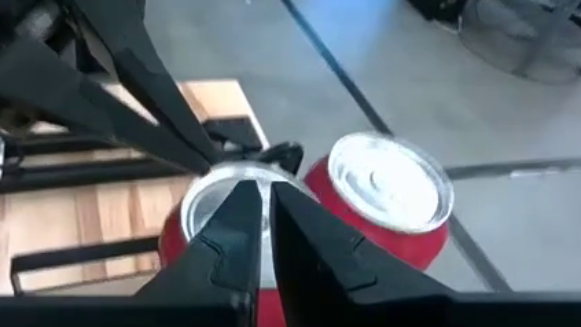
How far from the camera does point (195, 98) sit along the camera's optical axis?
0.632 meters

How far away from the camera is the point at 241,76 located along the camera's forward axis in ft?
7.133

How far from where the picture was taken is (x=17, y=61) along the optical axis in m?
0.119

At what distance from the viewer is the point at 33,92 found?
0.410 feet

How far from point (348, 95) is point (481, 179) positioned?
0.705 m

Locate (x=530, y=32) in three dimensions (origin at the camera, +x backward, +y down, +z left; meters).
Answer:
(-3.142, -0.885, -1.594)

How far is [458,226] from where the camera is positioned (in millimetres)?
1806

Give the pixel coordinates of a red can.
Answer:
(203,205)

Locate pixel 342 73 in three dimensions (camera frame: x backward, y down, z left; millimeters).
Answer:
(-2421, -486, -271)

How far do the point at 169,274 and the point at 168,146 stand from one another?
3.54 inches

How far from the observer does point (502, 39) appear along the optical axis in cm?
316.0

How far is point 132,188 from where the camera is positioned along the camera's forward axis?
49.1 centimetres

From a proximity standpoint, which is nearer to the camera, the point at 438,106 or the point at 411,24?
the point at 438,106

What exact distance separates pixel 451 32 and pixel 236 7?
149.9cm

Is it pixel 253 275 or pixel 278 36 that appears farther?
pixel 278 36

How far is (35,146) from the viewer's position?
0.470 metres

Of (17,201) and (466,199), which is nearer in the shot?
(17,201)

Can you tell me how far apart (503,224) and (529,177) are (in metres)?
0.400
